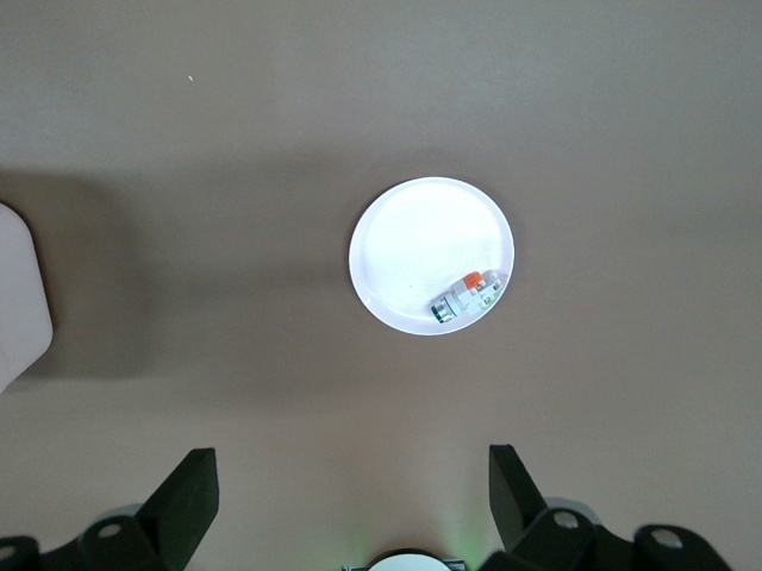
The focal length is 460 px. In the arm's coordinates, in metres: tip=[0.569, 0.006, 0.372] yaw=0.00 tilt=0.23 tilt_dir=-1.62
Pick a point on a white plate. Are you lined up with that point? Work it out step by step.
White plate: pixel (432, 231)
Going straight down, the gripper lands at: (373, 227)
Offset right in the image ≈ 0.066 m
Offset up in the image ≈ -0.006 m
Image right, in the arm's axes = (cos(yaw), sin(yaw)) = (cos(0.00), sin(0.00)) = (1.000, 0.000)
Image up, in the arm's axes = (-sin(yaw), cos(yaw)) = (0.000, 1.000)
Move = offset right * image right + offset up * image up = 0.066 * (1.000, 0.000) + (-0.006) * (0.000, 1.000) = (0.066, -0.006) m
Goal = tip + move = (0.569, 0.006) + (0.066, -0.006) = (0.635, 0.000) m
Distance to move = sqrt(0.066^2 + (-0.006)^2) = 0.066 m
Lined up (within 0.02 m)? 0.066 >= 0.02, so no
